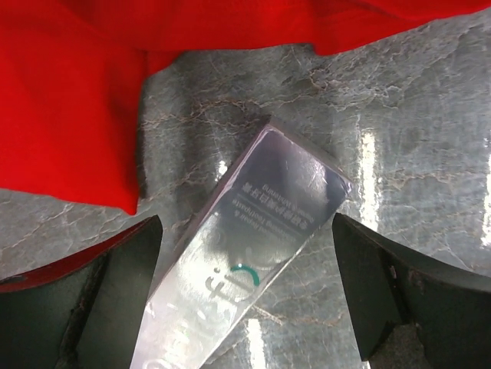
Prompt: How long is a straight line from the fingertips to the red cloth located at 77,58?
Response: Something like 0.102m.

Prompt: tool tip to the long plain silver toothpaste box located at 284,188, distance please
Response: The fingertips are 0.034m from the long plain silver toothpaste box located at 284,188.

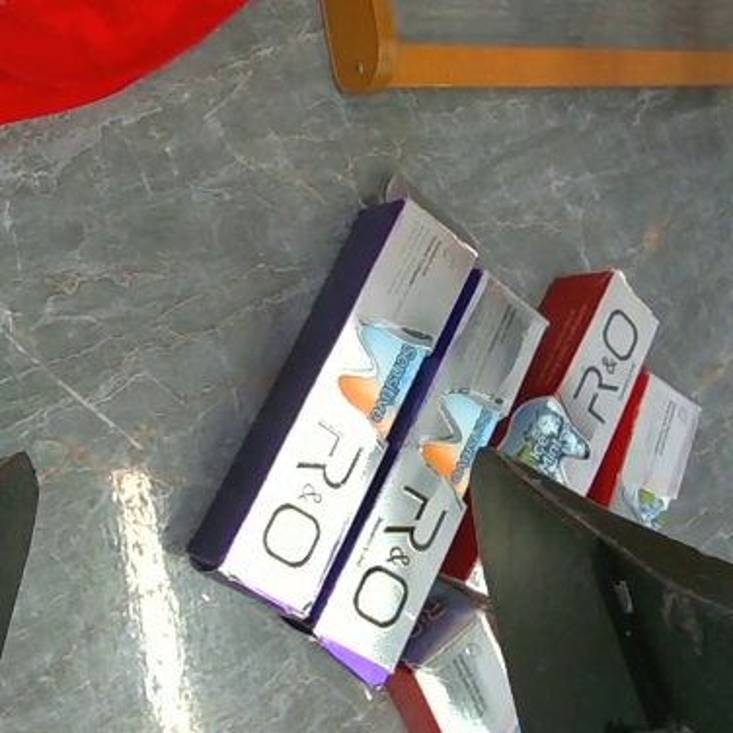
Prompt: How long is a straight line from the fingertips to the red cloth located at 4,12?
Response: Something like 0.240m.

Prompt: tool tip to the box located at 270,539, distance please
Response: The fingertips are 0.171m from the box located at 270,539.

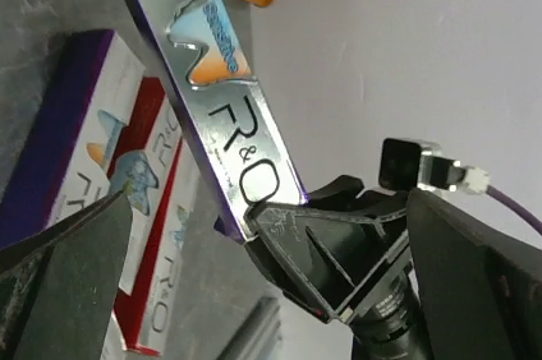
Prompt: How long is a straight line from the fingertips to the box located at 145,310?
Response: Something like 0.290m.

